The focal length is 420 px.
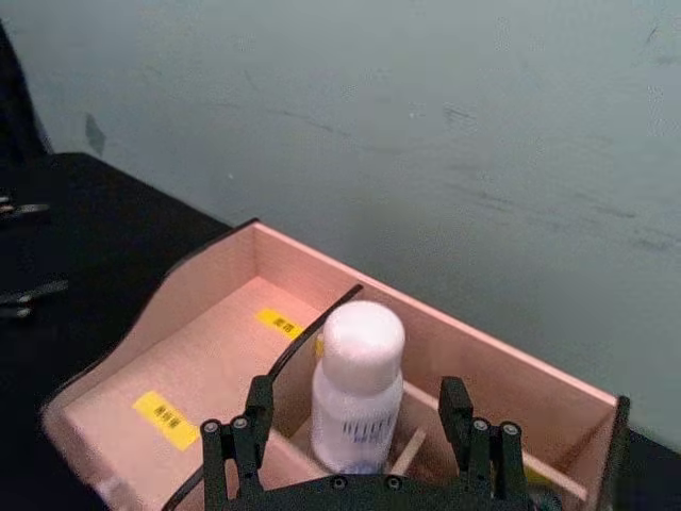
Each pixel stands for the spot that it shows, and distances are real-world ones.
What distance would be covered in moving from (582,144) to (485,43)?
95mm

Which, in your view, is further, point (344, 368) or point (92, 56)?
point (92, 56)

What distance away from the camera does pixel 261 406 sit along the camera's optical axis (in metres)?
0.147

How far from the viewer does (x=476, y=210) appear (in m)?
0.351

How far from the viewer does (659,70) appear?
239 mm

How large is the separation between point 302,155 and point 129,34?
291mm

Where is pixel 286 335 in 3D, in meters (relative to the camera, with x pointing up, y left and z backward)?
(-0.060, 0.039, -0.316)

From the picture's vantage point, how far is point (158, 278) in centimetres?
48.9

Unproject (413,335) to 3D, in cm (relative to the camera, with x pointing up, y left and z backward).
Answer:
(-5.4, -5.1, -28.4)

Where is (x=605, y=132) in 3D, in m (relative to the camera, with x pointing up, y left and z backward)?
(0.080, -0.174, -0.269)

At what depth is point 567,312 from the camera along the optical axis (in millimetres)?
346

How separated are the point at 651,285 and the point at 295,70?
13.51 inches

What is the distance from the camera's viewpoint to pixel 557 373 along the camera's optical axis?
0.232 meters

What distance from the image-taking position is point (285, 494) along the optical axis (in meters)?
0.104

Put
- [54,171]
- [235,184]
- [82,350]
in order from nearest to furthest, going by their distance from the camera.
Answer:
1. [82,350]
2. [235,184]
3. [54,171]

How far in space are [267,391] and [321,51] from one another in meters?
0.313

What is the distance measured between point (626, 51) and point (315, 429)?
0.278m

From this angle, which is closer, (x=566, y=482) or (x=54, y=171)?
(x=566, y=482)

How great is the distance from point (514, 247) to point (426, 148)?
4.35 inches

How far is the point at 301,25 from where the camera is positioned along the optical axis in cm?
36.5

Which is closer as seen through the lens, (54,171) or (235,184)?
(235,184)

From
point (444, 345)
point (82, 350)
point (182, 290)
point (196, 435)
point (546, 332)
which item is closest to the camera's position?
point (196, 435)

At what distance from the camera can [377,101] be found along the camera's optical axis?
0.358 m
